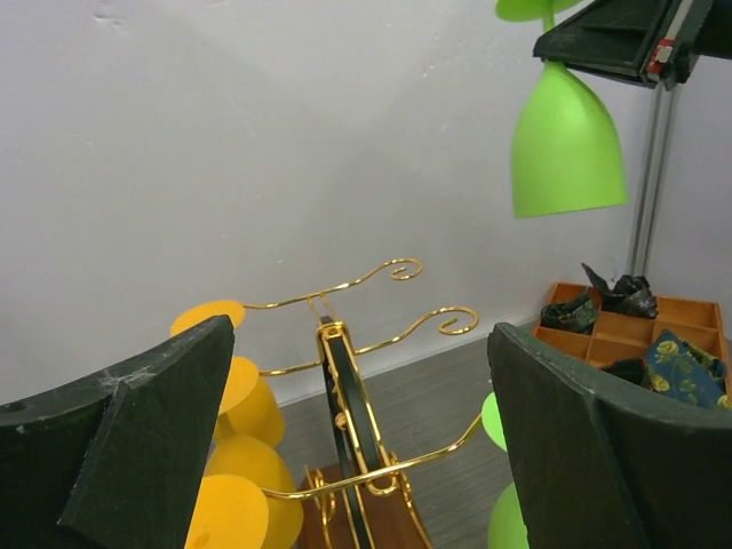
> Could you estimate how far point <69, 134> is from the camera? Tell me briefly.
The depth of point <69, 134> is 0.512 m.
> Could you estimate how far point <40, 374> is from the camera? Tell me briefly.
The depth of point <40, 374> is 0.596 m.
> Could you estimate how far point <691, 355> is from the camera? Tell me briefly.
The depth of point <691, 355> is 0.587 m.
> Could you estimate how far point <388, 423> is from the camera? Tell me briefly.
The depth of point <388, 423> is 0.658 m.
